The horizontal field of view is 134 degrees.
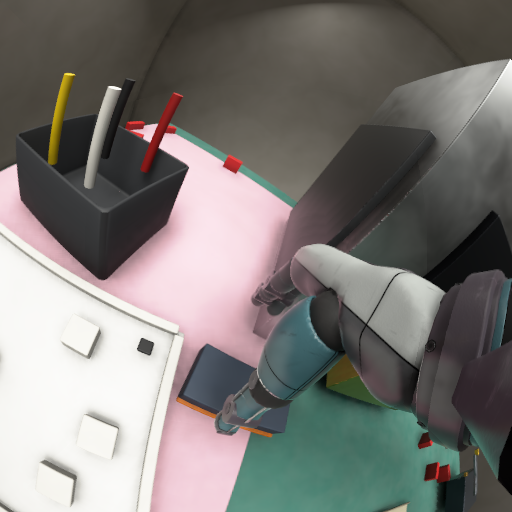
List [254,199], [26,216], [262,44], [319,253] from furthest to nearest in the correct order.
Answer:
1. [262,44]
2. [254,199]
3. [26,216]
4. [319,253]

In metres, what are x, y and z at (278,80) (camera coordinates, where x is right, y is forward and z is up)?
(0.199, 1.492, 1.556)

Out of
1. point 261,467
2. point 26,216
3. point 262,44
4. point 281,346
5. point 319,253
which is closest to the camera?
point 281,346

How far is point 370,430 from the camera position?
27.9cm

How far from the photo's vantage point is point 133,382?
0.569ft

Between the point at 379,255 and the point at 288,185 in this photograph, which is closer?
the point at 379,255

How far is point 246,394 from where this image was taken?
11.9cm

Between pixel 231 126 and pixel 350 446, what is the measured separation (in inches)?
89.41

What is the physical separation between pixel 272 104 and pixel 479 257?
2030 millimetres

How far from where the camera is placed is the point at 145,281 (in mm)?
269

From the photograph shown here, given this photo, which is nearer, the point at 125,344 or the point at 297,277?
the point at 297,277

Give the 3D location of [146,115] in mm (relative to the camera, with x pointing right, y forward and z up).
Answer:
(-1241, 1898, 1592)

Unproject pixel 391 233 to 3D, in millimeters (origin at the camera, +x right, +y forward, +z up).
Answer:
(126, 176, 21)

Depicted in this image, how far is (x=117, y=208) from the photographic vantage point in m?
0.177

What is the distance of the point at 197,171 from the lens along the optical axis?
21.17 inches

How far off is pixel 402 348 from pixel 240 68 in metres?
2.264

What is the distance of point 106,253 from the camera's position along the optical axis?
0.203 metres

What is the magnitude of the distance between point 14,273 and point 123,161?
0.254 metres

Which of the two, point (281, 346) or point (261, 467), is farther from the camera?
point (261, 467)

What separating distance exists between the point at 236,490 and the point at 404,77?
2.486 metres

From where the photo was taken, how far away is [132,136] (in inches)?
10.95

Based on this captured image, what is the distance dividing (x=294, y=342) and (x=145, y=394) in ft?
0.603

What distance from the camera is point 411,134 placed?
16.6cm
